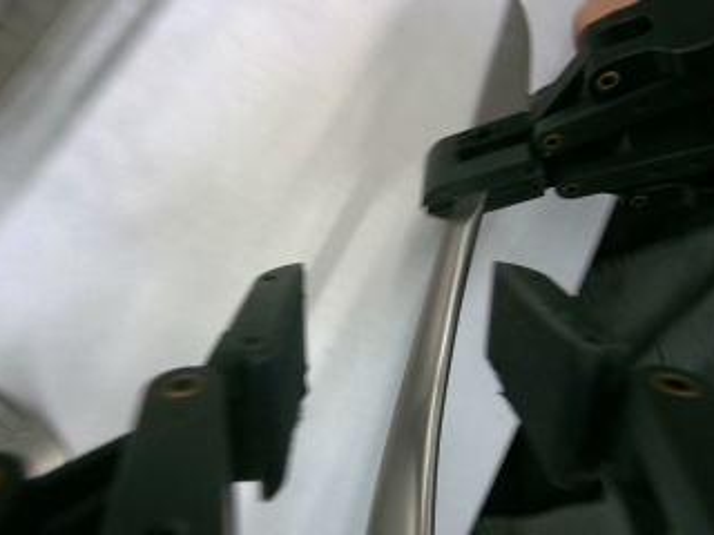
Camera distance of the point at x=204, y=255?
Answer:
7.5 in
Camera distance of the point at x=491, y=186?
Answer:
6.3 in
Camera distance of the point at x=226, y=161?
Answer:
7.8 in
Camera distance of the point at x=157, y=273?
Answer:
7.4 in
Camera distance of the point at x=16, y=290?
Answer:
6.9 in
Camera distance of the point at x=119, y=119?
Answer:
7.5 in
